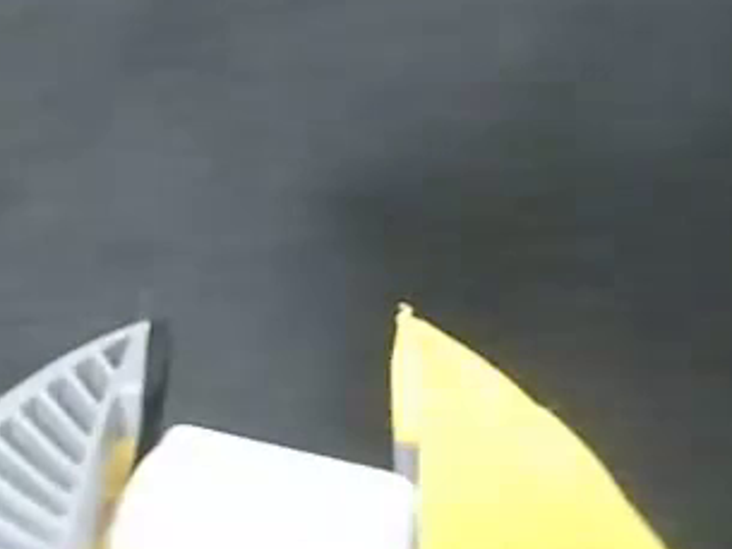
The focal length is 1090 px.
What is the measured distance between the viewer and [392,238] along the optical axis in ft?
0.548

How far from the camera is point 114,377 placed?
0.115 metres

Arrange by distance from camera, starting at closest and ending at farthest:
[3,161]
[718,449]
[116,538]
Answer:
[116,538]
[3,161]
[718,449]

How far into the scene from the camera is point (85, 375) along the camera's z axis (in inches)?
4.58

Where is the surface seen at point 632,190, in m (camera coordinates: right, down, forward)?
(0.040, -0.013, 0.169)

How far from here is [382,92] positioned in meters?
0.162

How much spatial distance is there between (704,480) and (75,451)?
113mm

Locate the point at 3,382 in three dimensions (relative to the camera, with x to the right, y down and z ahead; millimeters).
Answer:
(-56, 17, 166)

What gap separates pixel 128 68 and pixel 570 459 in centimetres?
8.7

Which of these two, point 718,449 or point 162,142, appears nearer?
point 162,142

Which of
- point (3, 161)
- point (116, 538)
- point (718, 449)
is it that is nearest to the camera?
point (116, 538)

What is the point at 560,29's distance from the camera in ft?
0.533

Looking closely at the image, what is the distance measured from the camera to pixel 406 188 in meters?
0.166

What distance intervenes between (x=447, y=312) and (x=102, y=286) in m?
0.053

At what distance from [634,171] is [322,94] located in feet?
0.158

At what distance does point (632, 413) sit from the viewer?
178 millimetres

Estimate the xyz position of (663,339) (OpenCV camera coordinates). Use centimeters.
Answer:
(4.5, 1.0, 17.6)

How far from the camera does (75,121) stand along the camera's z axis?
0.517 ft

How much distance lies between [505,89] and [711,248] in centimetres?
4.0

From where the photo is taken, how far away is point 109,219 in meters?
0.162
